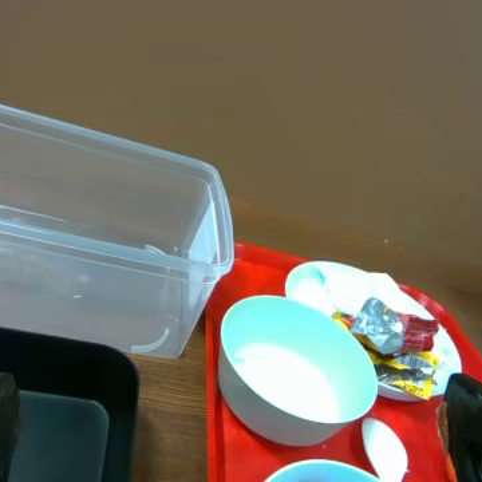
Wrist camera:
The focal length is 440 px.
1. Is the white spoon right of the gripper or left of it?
Right
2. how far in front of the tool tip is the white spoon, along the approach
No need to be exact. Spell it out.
Six inches
